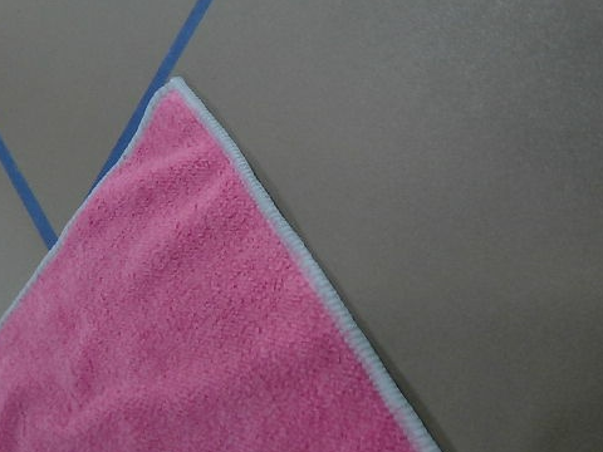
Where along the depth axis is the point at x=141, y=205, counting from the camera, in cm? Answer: 27.8 cm
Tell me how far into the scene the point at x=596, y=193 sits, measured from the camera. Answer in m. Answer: 0.157 m
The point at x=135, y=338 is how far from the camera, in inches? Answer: 10.3 in
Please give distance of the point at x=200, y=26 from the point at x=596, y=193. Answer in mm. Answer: 200 mm
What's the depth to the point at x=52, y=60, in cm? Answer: 36.9 cm
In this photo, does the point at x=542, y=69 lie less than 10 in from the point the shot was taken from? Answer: yes
